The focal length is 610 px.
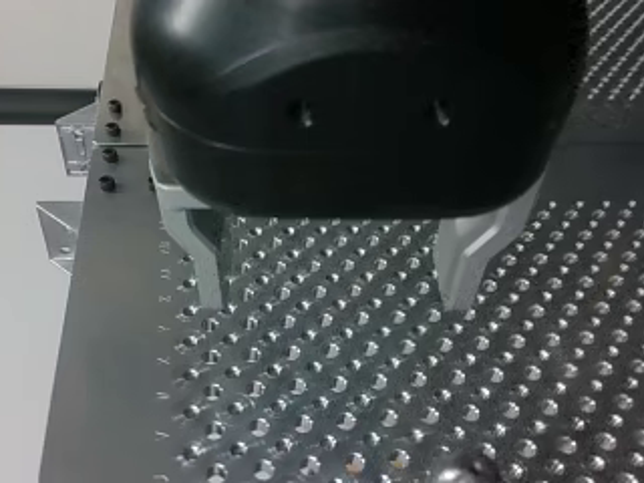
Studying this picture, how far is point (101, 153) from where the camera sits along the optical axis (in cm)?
40.3

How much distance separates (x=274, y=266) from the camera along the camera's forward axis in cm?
34.8

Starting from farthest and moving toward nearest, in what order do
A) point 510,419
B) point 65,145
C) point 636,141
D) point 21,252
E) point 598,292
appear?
1. point 636,141
2. point 65,145
3. point 598,292
4. point 21,252
5. point 510,419

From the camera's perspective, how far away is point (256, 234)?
0.367 m

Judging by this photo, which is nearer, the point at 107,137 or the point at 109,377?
the point at 109,377

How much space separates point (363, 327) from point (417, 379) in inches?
1.52

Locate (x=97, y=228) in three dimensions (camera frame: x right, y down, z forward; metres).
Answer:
(-0.131, -0.008, 0.353)

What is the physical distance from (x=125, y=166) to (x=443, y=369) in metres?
0.239

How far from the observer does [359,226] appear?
0.382 meters

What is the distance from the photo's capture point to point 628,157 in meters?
0.477

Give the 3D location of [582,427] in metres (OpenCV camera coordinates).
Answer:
(0.123, 0.088, 0.294)

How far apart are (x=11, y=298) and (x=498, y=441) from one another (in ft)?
0.828

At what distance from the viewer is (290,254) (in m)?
0.358

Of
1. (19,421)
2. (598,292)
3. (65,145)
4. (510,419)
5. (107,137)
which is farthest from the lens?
(65,145)

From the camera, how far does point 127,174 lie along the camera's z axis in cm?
39.2

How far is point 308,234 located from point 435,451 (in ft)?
0.488

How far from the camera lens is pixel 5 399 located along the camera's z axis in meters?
0.269

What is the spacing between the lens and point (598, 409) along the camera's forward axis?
30.4cm

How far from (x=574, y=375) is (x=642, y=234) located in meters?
0.141

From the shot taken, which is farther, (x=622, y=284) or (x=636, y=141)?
(x=636, y=141)

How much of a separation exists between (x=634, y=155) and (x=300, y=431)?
0.353 metres

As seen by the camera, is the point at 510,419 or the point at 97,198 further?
the point at 97,198

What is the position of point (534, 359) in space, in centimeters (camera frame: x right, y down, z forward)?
(11.0, 6.1, 32.2)
